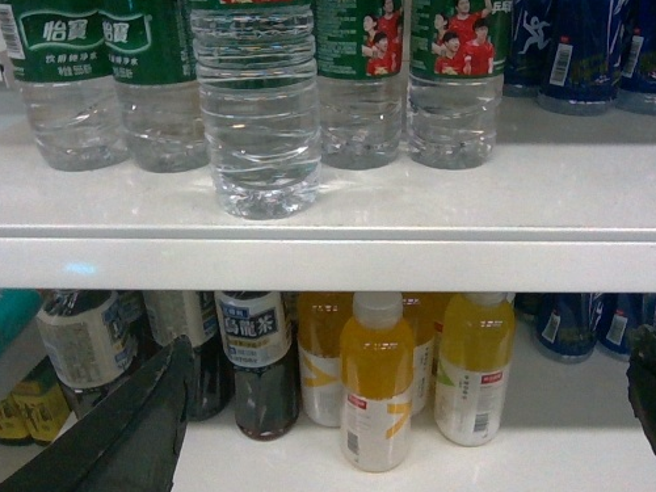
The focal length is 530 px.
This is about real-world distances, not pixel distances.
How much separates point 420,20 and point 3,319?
519 millimetres

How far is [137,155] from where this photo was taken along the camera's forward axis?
14.22 inches

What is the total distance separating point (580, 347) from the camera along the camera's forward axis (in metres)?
0.585

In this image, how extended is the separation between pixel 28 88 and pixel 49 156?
0.156 ft

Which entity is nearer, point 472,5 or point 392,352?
point 472,5

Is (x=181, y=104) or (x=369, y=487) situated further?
(x=369, y=487)

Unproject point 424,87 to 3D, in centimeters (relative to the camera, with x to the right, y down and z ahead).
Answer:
(6.2, -10.2, 33.0)

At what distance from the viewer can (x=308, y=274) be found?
11.34 inches

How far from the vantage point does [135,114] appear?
340 mm

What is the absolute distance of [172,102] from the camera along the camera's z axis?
334mm

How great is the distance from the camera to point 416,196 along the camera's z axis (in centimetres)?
31.8

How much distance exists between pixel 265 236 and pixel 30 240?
0.417 feet

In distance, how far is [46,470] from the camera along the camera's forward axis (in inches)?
2.72

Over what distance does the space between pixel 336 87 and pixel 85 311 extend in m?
0.275

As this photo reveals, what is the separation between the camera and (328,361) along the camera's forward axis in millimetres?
481

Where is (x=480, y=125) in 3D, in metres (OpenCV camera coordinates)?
(0.102, -0.080, 0.341)

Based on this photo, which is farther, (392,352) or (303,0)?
(392,352)

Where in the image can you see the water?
(255, 88)
